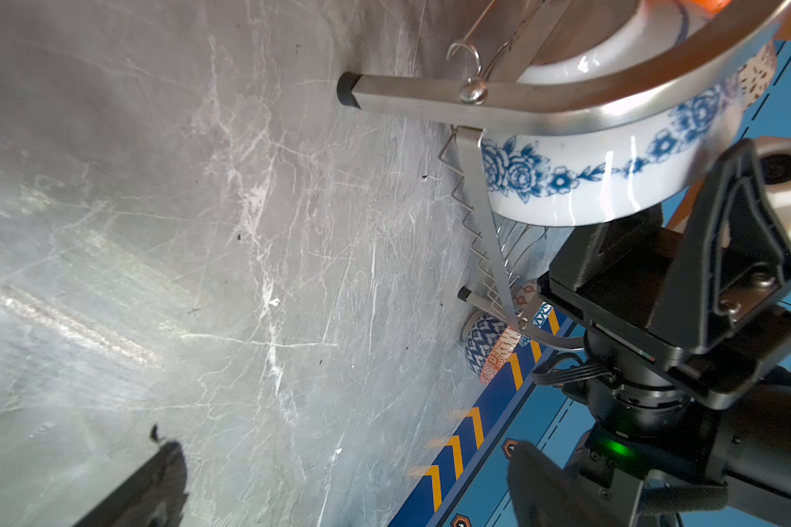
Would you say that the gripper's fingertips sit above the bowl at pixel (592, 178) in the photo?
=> no
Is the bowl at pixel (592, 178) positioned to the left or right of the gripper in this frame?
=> right
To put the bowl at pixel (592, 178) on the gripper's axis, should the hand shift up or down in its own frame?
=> up
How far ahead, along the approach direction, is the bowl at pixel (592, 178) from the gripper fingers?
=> 83mm
